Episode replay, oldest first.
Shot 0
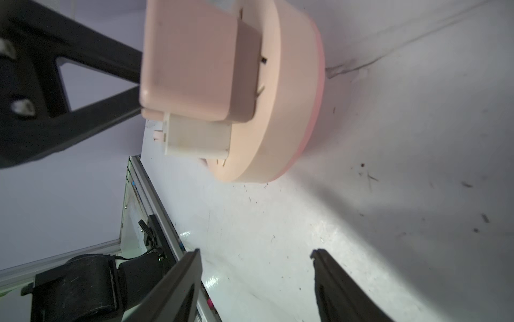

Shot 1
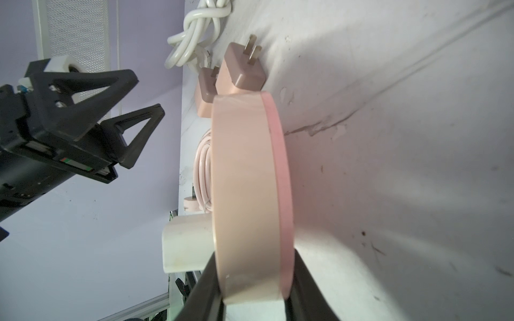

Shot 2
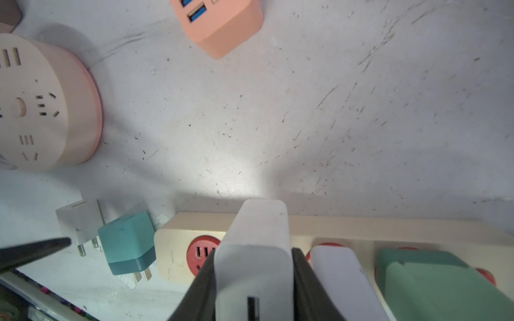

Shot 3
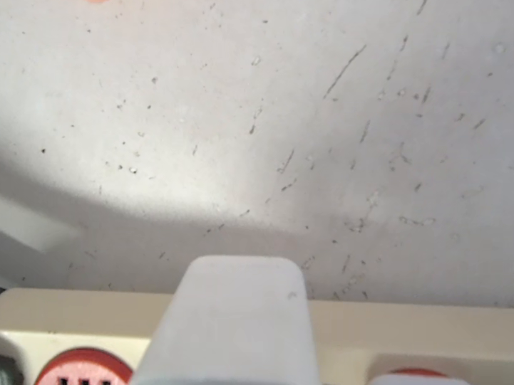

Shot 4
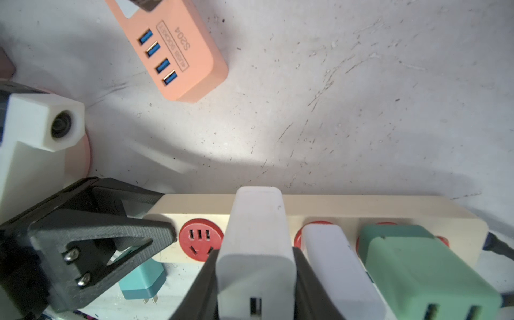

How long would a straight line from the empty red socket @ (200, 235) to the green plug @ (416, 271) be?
Roughly 134 mm
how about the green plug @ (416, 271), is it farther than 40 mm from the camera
Yes
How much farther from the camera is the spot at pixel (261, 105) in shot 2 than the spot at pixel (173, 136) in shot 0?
47 mm
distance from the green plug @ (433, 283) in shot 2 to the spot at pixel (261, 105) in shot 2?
Roughly 141 mm
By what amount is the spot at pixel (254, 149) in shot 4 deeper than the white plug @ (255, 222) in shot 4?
Roughly 78 mm
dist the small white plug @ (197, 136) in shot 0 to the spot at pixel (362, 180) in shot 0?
Roughly 102 mm
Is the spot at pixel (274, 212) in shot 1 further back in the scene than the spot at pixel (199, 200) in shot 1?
No
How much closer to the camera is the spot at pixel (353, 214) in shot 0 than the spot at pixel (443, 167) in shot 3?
39 mm
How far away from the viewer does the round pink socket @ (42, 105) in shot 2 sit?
Roughly 147 mm
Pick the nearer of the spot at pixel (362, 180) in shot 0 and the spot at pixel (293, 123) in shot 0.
The spot at pixel (293, 123) in shot 0
